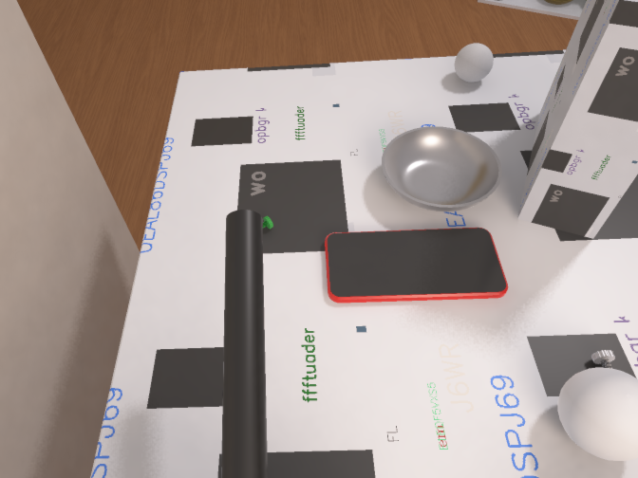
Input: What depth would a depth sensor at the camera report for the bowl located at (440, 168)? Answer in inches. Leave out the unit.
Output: 20.0
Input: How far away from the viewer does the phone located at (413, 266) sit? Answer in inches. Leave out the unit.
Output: 16.9
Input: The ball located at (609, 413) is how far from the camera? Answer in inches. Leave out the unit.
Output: 12.1
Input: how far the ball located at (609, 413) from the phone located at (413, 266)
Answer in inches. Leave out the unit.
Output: 6.8
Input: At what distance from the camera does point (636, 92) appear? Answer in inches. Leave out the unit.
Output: 13.7
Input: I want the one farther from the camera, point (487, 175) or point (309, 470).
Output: point (487, 175)
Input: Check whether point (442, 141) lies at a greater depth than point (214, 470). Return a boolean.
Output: True
